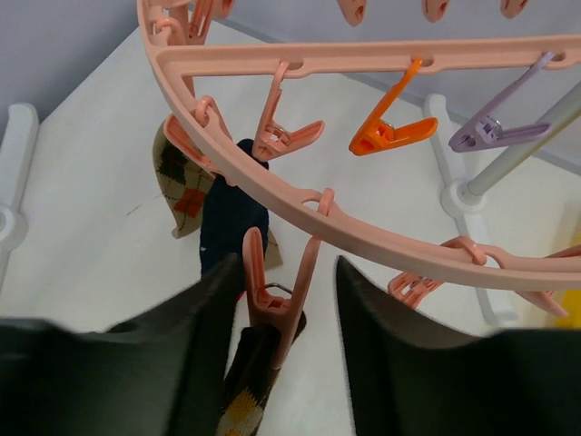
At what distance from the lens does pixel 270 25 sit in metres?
0.62

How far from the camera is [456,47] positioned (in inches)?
6.42

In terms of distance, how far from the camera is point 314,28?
1.921ft

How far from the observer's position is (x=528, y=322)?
465 mm

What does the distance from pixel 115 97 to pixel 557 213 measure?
70.0 centimetres

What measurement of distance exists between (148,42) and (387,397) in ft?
0.54

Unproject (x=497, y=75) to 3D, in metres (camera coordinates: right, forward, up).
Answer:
(0.306, 0.522, 0.211)

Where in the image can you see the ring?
(381, 241)

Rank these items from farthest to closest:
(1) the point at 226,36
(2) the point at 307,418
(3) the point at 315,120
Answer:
(1) the point at 226,36
(3) the point at 315,120
(2) the point at 307,418

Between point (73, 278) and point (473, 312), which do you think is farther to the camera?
point (473, 312)

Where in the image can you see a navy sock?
(231, 213)

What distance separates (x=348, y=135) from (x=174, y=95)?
1.440 ft

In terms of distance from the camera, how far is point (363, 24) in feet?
1.78

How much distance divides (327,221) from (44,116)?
583mm

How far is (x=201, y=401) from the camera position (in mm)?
90

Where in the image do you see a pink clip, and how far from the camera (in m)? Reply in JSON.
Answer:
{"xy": [283, 318], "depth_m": 0.142}

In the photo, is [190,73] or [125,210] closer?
[190,73]

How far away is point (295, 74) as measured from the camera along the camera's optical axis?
6.33 inches

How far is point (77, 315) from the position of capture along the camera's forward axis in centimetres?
41.5

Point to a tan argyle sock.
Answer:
(182, 182)

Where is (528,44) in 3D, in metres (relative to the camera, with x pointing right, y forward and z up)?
(0.108, 0.160, 0.079)
